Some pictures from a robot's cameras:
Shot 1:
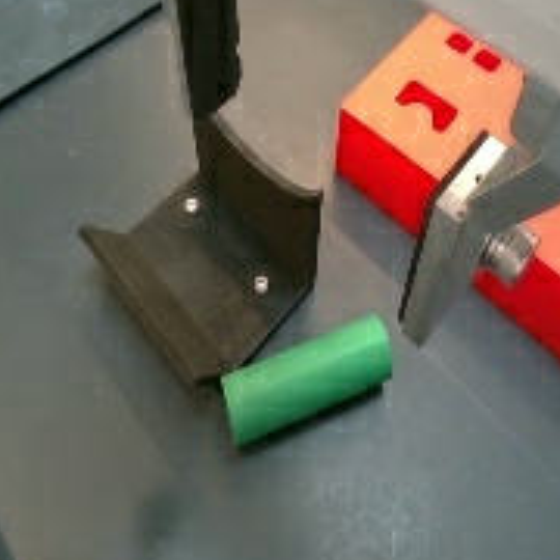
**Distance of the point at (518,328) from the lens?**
32.9 cm

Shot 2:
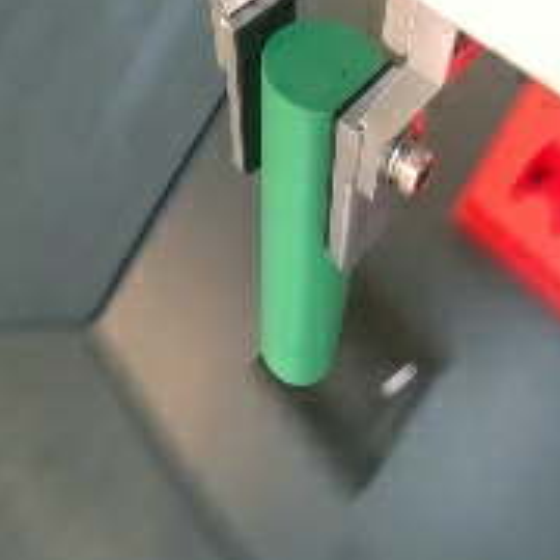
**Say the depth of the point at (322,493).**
42.0 cm

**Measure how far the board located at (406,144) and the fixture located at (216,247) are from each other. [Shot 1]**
14.4 cm

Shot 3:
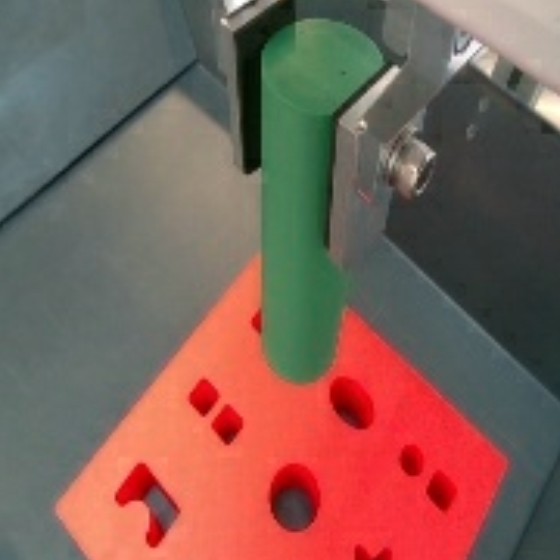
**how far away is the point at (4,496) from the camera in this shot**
38.0 cm

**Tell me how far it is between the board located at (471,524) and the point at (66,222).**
41.4 cm

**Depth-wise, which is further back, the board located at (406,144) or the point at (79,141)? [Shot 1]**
The point at (79,141)

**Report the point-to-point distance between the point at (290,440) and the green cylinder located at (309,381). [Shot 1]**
3.5 cm

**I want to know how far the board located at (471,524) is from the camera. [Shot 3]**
33.3 cm

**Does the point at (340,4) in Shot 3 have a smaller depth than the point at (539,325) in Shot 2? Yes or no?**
No

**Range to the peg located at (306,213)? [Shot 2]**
13.7 cm

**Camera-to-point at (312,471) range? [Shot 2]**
42.4 cm

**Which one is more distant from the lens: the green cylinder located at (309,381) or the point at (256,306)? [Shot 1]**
The point at (256,306)

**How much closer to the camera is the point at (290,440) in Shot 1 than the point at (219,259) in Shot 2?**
17.9 cm

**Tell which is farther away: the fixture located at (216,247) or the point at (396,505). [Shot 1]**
The fixture located at (216,247)

